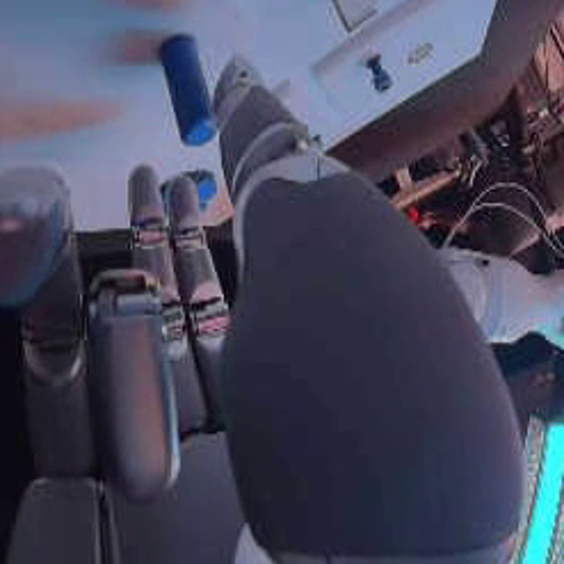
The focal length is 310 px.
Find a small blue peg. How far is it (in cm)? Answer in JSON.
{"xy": [188, 87], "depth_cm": 11.4}
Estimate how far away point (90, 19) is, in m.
0.096
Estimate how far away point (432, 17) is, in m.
0.176
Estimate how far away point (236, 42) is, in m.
0.149
